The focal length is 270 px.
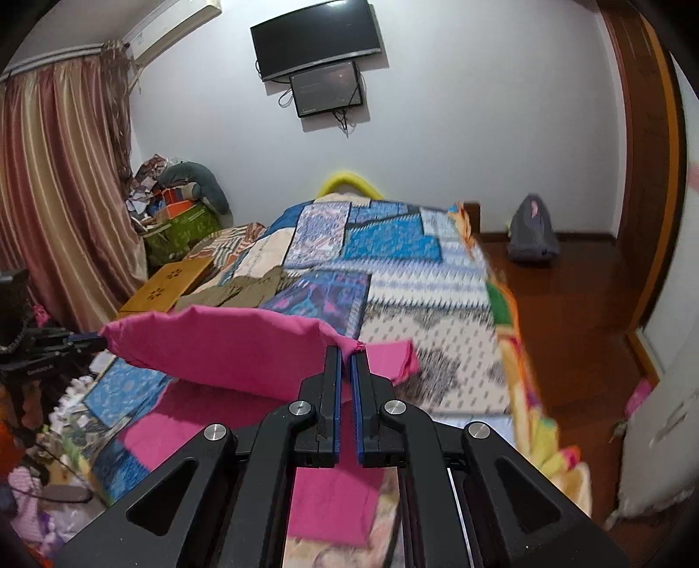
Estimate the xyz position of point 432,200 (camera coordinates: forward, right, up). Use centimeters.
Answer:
(158.7, 58.1, 57.3)

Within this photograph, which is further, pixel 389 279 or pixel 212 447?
pixel 389 279

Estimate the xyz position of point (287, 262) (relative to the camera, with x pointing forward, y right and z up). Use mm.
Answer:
(762, -155, 79)

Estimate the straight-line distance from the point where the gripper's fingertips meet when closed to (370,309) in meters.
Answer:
0.35

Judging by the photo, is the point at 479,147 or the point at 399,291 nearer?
the point at 399,291

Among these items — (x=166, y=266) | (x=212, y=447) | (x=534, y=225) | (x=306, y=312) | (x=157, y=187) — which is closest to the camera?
(x=212, y=447)

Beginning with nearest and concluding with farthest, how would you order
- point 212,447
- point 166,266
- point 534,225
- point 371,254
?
1. point 212,447
2. point 371,254
3. point 166,266
4. point 534,225

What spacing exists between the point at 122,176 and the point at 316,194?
1684 millimetres

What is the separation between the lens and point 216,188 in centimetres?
170.1

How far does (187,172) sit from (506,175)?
217.0cm

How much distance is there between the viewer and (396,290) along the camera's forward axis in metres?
0.50

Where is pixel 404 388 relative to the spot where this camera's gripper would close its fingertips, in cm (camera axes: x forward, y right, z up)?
(21.2, 8.4, -9.6)

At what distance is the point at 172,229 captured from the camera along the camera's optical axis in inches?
60.06

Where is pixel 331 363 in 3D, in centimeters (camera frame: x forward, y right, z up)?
(10.3, -0.4, -2.9)

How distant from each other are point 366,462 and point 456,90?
174.6 centimetres

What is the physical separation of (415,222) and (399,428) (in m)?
0.70

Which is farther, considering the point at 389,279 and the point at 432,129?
the point at 432,129

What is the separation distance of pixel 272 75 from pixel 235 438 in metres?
1.80

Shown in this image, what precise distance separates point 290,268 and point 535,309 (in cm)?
116.4

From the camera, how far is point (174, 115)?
146.9cm

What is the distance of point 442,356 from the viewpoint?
378 mm

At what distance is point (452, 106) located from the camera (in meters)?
1.21

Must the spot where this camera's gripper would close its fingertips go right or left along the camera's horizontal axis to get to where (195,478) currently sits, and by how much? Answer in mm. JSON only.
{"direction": "left", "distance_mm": 37}

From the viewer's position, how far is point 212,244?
1238 mm

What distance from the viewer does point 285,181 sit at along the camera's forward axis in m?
1.69

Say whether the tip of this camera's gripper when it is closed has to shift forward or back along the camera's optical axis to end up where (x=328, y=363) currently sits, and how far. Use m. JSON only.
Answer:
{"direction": "back", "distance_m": 0.026}

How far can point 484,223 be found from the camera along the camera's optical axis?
62.65 inches
